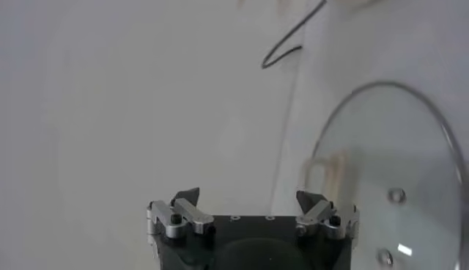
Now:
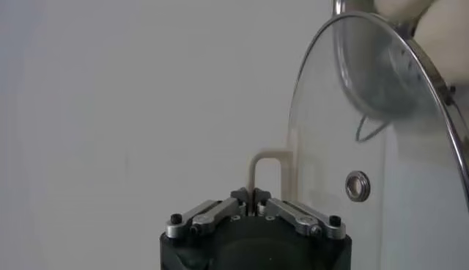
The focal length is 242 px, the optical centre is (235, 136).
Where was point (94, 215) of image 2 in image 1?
[20, 101]
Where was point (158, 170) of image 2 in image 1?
[88, 69]
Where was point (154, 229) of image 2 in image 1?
[75, 122]
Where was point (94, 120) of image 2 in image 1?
[34, 12]
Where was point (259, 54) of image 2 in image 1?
out of view
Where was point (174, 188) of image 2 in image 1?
[99, 88]
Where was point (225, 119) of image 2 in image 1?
[155, 35]
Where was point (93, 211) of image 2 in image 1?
[19, 97]
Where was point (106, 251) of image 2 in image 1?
[25, 136]
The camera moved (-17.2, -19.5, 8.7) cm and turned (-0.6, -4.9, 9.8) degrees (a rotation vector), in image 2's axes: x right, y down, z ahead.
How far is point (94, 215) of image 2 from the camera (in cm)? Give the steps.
Same point in image 1: (20, 101)
Lens distortion: small
Corrected for the turn = (20, 101) rotated by (0.6, 4.9, -9.8) degrees = (52, 134)
Disparity in y = 134 - 215 = -81 px
Pixels from centre = 134 - 136 = -2 px
Depth = (focal length * move down - pixels from centre * move ahead) / disparity = (242 * (-19.5) - (-2) * 8.7) / (-81) = (-4719 - (-17.4)) / (-81) = -4701.6 / (-81) = 58.0 cm
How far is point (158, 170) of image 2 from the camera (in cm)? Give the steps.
Same point in image 1: (88, 69)
Lens distortion: small
Corrected for the turn = (88, 69) rotated by (0.6, 4.9, -9.8) degrees = (106, 93)
Disparity in y = 93 - 170 = -77 px
Pixels from centre = 93 - 136 = -43 px
Depth = (focal length * move down - pixels from centre * move ahead) / disparity = (242 * (-19.5) - (-43) * 8.7) / (-77) = (-4719 - (-374.1)) / (-77) = -4344.9 / (-77) = 56.4 cm
